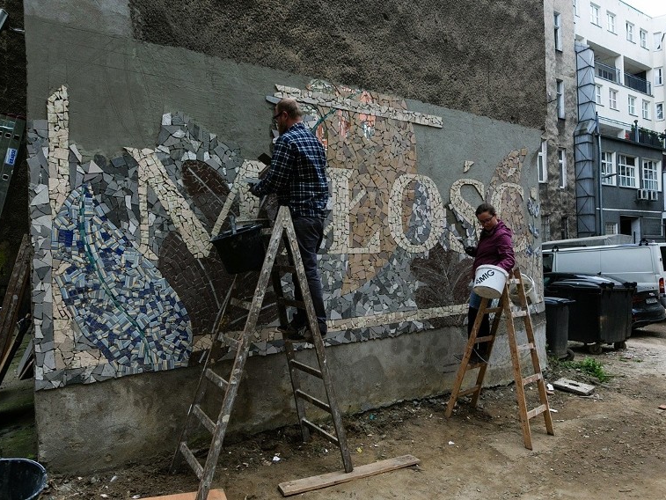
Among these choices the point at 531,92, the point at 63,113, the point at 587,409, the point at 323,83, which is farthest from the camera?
the point at 531,92

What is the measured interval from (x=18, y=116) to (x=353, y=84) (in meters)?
2.94

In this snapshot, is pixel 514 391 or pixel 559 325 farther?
pixel 559 325

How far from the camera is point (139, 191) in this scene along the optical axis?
347 centimetres

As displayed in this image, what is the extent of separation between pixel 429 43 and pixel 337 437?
429 centimetres

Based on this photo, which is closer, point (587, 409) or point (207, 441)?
point (207, 441)

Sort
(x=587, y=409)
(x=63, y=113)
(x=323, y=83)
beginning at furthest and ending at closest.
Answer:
1. (x=587, y=409)
2. (x=323, y=83)
3. (x=63, y=113)

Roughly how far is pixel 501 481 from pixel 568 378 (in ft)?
10.9

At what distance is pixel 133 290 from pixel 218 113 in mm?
1604

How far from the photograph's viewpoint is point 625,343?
8.96 meters

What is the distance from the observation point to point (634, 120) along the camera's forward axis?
1273 inches

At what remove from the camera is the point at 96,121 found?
335cm

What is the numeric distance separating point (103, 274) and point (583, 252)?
478 inches

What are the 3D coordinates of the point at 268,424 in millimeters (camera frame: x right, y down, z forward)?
(-562, 1521, 4007)

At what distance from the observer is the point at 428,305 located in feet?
16.9

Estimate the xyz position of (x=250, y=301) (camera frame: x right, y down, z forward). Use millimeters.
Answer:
(-658, 408, 3647)

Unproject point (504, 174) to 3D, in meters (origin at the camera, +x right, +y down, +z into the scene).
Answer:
(2.22, -0.98, 6.04)

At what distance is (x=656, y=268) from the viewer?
11.0m

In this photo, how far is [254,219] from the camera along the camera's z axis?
380 cm

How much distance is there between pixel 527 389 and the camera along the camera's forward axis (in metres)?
5.89

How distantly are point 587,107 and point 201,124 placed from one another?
29.1 m

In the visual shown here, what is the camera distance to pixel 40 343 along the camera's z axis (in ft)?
10.1

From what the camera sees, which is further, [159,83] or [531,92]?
[531,92]
